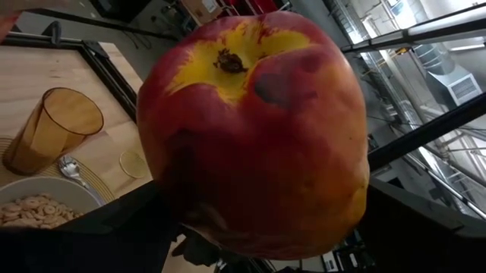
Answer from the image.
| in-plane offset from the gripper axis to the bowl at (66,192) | left: 0.316 m and down: 0.173 m |
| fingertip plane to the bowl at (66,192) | 0.262 m |
